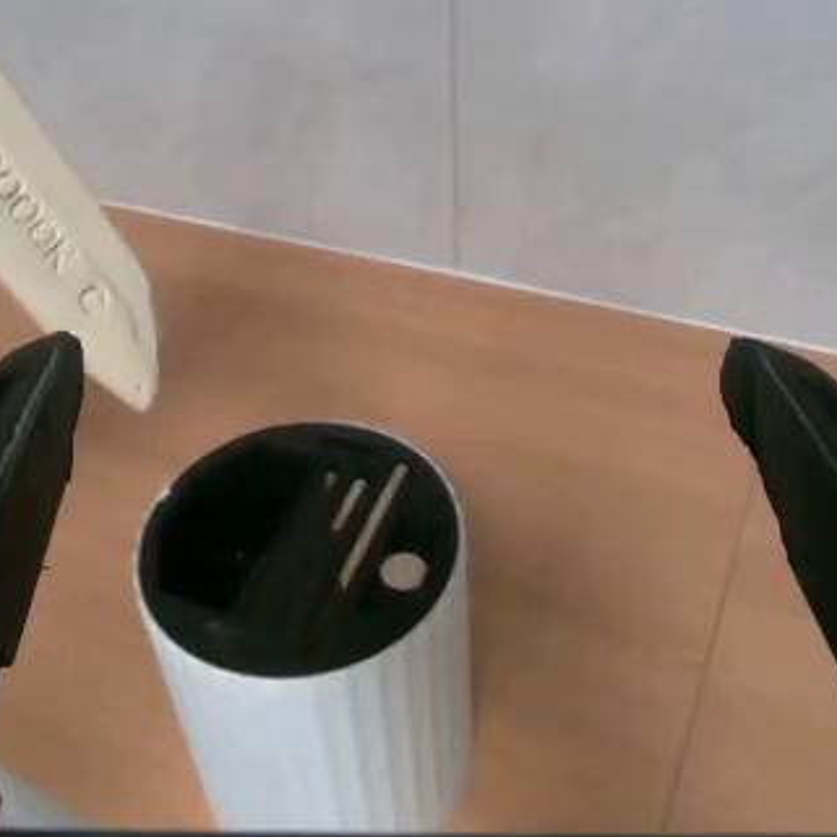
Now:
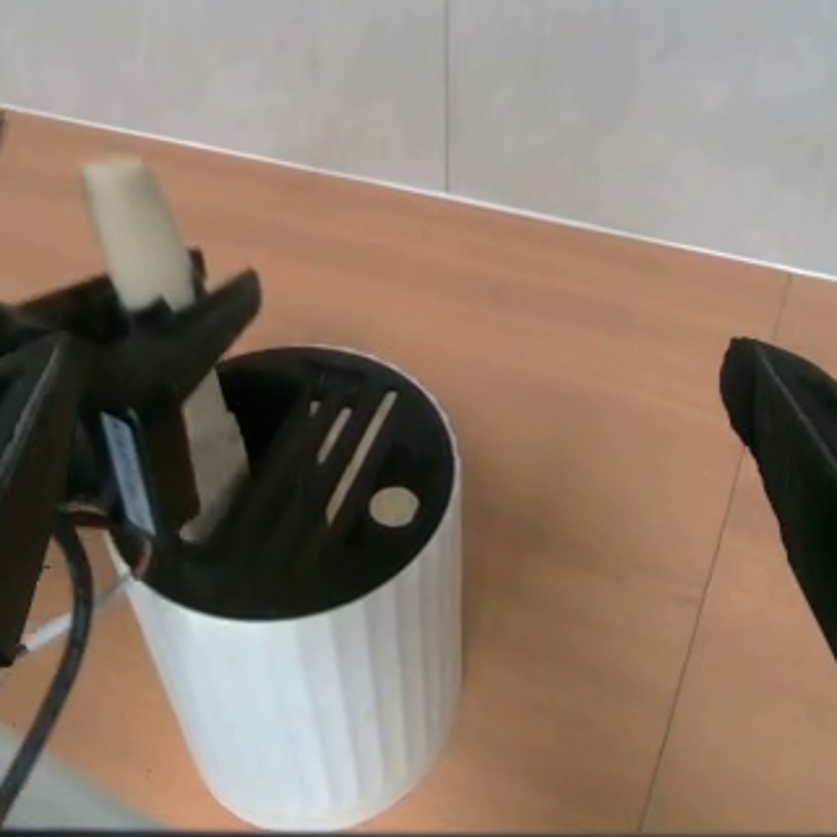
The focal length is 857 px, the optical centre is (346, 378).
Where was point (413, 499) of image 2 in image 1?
[421, 564]
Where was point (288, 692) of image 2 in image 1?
[304, 745]
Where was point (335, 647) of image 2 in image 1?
[349, 704]
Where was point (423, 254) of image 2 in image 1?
[435, 326]
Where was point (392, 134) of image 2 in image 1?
[405, 213]
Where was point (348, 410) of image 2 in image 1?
[361, 481]
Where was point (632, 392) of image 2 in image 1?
[636, 460]
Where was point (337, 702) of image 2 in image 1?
[351, 756]
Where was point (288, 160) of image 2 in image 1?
[306, 237]
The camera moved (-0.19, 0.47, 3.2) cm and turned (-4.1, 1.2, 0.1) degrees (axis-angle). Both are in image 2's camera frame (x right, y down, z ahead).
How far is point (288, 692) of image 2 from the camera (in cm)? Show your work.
In image 1: (304, 745)
Lens distortion: small
Corrected for the turn = (304, 745) rotated by (4.1, -1.2, -0.1) degrees = (288, 675)
Parallax in y = 675 - 692 = -17 px
Pixels from centre = 675 - 378 = 297 px
Depth = (focal length * move down - pixels from centre * move ahead) / parallax = (857 * 0.47 - 297 * 3.2) / (-17) = (402.79 - 950.4) / (-17) = -547.61 / (-17) = 32.2 cm
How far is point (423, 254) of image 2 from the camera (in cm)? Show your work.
In image 1: (435, 326)
Lens distortion: small
Corrected for the turn = (435, 326) rotated by (4.1, -1.2, -0.1) degrees = (417, 264)
Parallax in y = 264 - 254 = 10 px
Pixels from centre = 264 - 378 = -114 px
Depth = (focal length * move down - pixels from centre * move ahead) / parallax = (857 * 0.47 - (-114) * 3.2) / 10 = (402.79 - (-364.8)) / 10 = 767.59 / 10 = 76.8 cm
